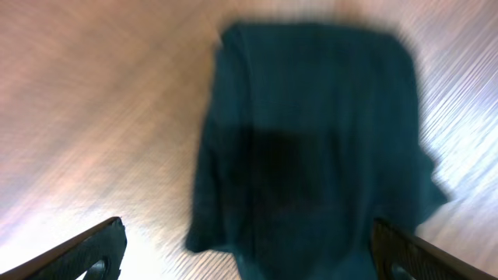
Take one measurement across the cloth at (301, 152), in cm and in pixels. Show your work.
Actual size: about 16.8 cm
Edge pixels: (201, 139), (431, 171)
Apparent size = sqrt((431 - 201)^2 + (171 - 139)^2) = 232 px
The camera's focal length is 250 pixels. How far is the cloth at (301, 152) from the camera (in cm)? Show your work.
Distance from the camera = focal length * actual size / apparent size = 250 * 16.8 / 232 = 18.1 cm
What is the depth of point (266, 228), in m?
0.168
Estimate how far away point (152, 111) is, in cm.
16.8
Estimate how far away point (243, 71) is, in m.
0.175
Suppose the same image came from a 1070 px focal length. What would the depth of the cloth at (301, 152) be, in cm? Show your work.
Distance from the camera = focal length * actual size / apparent size = 1070 * 16.8 / 232 = 77.5 cm
